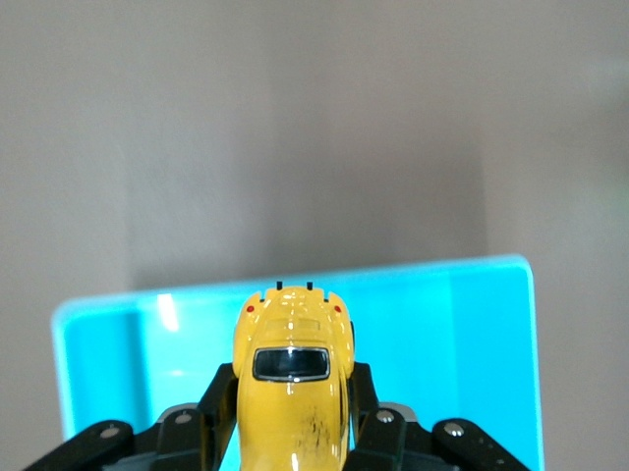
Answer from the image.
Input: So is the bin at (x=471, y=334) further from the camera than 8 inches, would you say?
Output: Yes.
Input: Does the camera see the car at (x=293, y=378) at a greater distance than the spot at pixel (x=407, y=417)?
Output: No.
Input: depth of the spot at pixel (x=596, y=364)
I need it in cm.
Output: 41.1 centimetres.
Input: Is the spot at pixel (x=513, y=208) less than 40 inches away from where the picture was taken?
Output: Yes.
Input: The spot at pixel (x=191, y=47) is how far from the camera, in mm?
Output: 320 millimetres.
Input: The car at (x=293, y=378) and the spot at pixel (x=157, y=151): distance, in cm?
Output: 25.8 centimetres.
